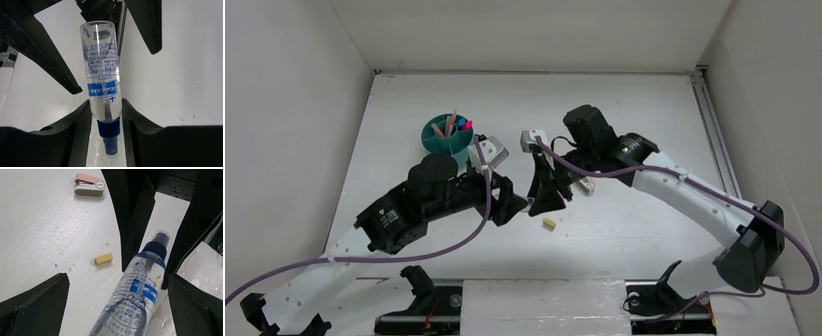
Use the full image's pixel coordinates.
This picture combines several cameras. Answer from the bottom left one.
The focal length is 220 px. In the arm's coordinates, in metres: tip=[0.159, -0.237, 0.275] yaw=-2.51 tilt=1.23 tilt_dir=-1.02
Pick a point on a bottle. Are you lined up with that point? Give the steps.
Bottle: at (133, 304)
Spot straight below the gripper: (115, 280)
Error right in the image: about 0.009 m
Error up in the image: about -0.019 m
Image right, in the arm's axes = (cos(yaw), sin(yaw)) = (cos(-2.51), sin(-2.51)) = (-0.807, -0.590)
Image up, in the arm's axes = (-sin(yaw), cos(yaw)) = (0.590, -0.807)
Move = error right * image right + error up * image up = 0.009 * (-0.807, -0.590) + (-0.019) * (0.590, -0.807) = (-0.018, 0.010) m
New position = tip + move = (0.159, -0.237) + (-0.018, 0.010) = (0.141, -0.227) m
Length of the move = sqrt((-0.018)^2 + 0.010^2) = 0.021 m
Lined up (within 0.02 m)? 0.021 >= 0.02, so no
